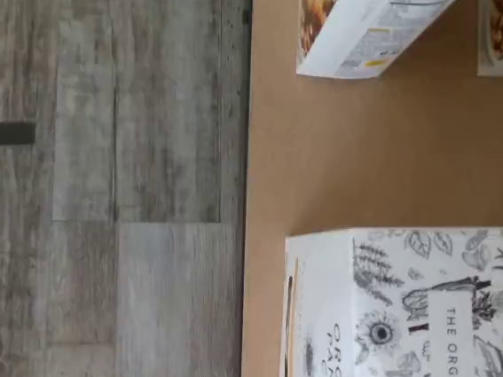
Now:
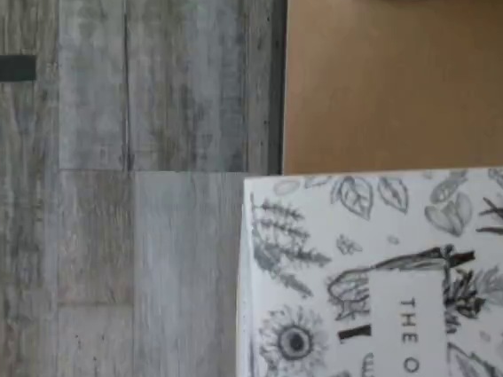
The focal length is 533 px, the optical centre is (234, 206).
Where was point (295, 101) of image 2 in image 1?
[256, 162]
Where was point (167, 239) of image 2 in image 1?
[147, 283]
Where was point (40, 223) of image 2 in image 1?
[33, 270]
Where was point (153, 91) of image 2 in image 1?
[137, 153]
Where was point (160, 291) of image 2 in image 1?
[139, 331]
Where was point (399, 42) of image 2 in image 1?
[343, 114]
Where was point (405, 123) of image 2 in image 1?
[350, 182]
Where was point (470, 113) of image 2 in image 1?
[405, 174]
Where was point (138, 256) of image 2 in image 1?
[121, 299]
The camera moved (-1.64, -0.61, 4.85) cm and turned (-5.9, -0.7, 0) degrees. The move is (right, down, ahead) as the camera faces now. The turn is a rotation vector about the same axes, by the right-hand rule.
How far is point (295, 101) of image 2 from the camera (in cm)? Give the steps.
Match in image 1: (256, 162)
Lens distortion: small
Without the rotation = (256, 162) rotated by (5.9, 0.7, 0) degrees = (263, 106)
Shift in x = 263 - 295 = -32 px
Pixels from centre = 263 - 234 = 29 px
Depth = (focal length × move right - pixels from centre × move ahead) / shift = (533 × (-1.64) - 29 × 4.85) / (-32) = (-874.12 - 140.65) / (-32) = -1014.77 / (-32) = 31.7 cm
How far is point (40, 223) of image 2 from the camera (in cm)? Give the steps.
Match in image 1: (33, 270)
Lens distortion: small
Without the rotation = (33, 270) rotated by (5.9, 0.7, 0) degrees = (42, 215)
Shift in y = 215 - 223 = -8 px, too small to triangulate
Depth ≈ 38.1 cm
